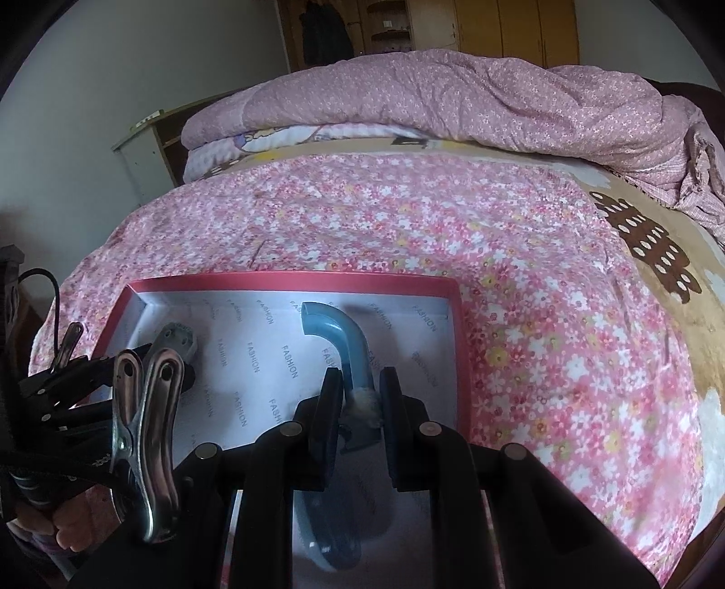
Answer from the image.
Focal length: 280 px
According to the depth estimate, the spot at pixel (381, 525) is 105 mm from the camera.
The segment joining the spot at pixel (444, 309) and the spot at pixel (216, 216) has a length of 310 mm.
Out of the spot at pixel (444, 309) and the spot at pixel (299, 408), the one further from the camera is the spot at pixel (444, 309).
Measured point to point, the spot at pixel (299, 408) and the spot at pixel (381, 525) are 79 mm apart.
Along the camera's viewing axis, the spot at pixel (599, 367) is 111 mm out.
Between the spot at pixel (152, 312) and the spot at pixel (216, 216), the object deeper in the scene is the spot at pixel (216, 216).
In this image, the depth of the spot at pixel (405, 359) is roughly 156 mm.
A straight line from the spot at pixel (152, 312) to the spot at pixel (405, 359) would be 229 mm long.
